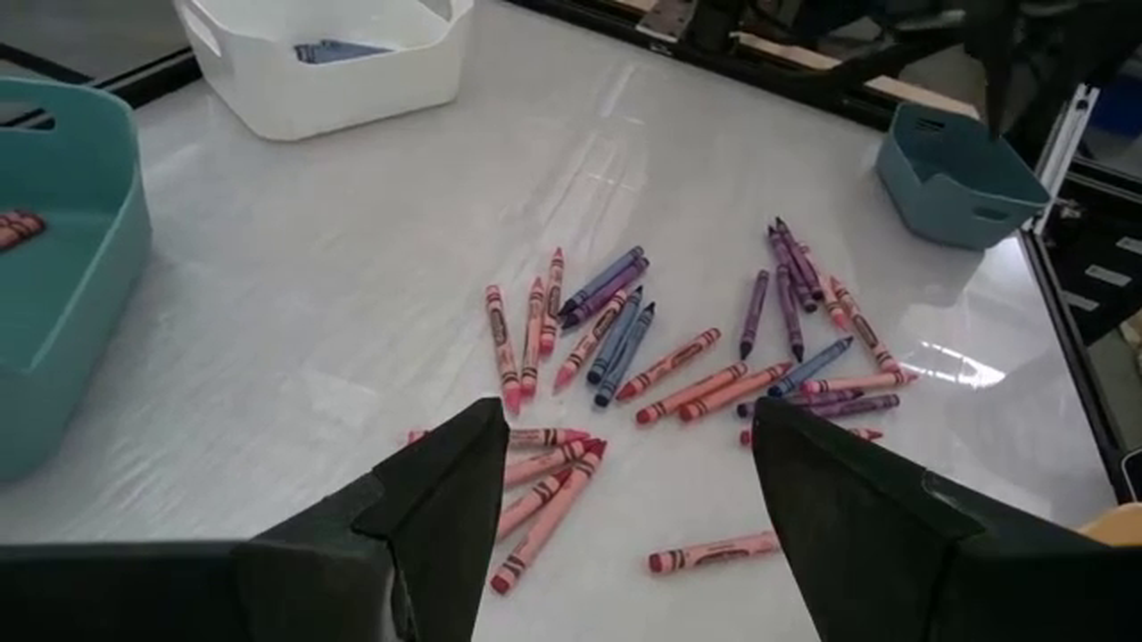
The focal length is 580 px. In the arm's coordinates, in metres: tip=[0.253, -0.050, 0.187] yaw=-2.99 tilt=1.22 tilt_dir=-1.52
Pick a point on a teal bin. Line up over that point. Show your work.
Teal bin: at (68, 163)
Spot straight below the gripper: below the image
Offset right in the image: about -0.282 m
Offset up in the image: about 0.244 m
Image right, in the arm's axes = (cos(yaw), sin(yaw)) = (cos(-2.99), sin(-2.99)) = (-0.989, -0.151)
Image up, in the arm's axes = (-sin(yaw), cos(yaw)) = (0.151, -0.989)
Move = offset right * image right + offset up * image up = -0.282 * (-0.989, -0.151) + 0.244 * (0.151, -0.989) = (0.316, -0.199) m
Goal = tip + move = (0.253, -0.050) + (0.316, -0.199) = (0.569, -0.249) m
Length of the move = sqrt(0.316^2 + (-0.199)^2) = 0.373 m
Lined up before moving (within 0.02 m)? 0.373 >= 0.02, so no
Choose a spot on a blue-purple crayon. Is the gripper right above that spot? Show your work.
Blue-purple crayon: at (636, 252)
Spot straight below the gripper: below the image
Offset right in the image: about 0.072 m
Offset up in the image: about 0.293 m
Image right, in the arm's axes = (cos(yaw), sin(yaw)) = (cos(-2.99), sin(-2.99)) = (-0.989, -0.151)
Image up, in the arm's axes = (-sin(yaw), cos(yaw)) = (0.151, -0.989)
Move = offset right * image right + offset up * image up = 0.072 * (-0.989, -0.151) + 0.293 * (0.151, -0.989) = (-0.027, -0.301) m
Goal = tip + move = (0.253, -0.050) + (-0.027, -0.301) = (0.226, -0.351) m
Length of the move = sqrt((-0.027)^2 + (-0.301)^2) = 0.302 m
Lined up (within 0.02 m)? 0.302 >= 0.02, so no
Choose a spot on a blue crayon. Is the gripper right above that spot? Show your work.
Blue crayon: at (798, 375)
Spot straight below the gripper: below the image
Offset right in the image: about 0.181 m
Offset up in the image: about 0.198 m
Image right, in the arm's axes = (cos(yaw), sin(yaw)) = (cos(-2.99), sin(-2.99)) = (-0.989, -0.151)
Image up, in the arm's axes = (-sin(yaw), cos(yaw)) = (0.151, -0.989)
Move = offset right * image right + offset up * image up = 0.181 * (-0.989, -0.151) + 0.198 * (0.151, -0.989) = (-0.149, -0.223) m
Goal = tip + move = (0.253, -0.050) + (-0.149, -0.223) = (0.104, -0.273) m
Length of the move = sqrt((-0.149)^2 + (-0.223)^2) = 0.268 m
Lined up (within 0.02 m)? 0.268 >= 0.02, so no
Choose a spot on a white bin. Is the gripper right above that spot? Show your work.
White bin: at (295, 98)
Spot straight below the gripper: below the image
Offset right in the image: about -0.197 m
Offset up in the image: about 0.366 m
Image right, in the arm's axes = (cos(yaw), sin(yaw)) = (cos(-2.99), sin(-2.99)) = (-0.989, -0.151)
Image up, in the arm's axes = (-sin(yaw), cos(yaw)) = (0.151, -0.989)
Move = offset right * image right + offset up * image up = -0.197 * (-0.989, -0.151) + 0.366 * (0.151, -0.989) = (0.250, -0.332) m
Goal = tip + move = (0.253, -0.050) + (0.250, -0.332) = (0.503, -0.382) m
Length of the move = sqrt(0.250^2 + (-0.332)^2) = 0.416 m
Lined up (within 0.02 m)? 0.416 >= 0.02, so no
